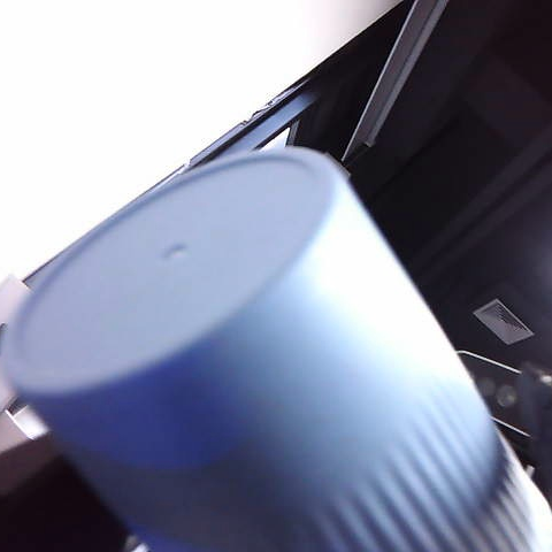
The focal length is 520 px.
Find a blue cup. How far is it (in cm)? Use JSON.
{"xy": [260, 381], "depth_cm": 6.8}
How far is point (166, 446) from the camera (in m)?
0.069
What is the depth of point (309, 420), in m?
0.071
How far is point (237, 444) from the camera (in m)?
0.069
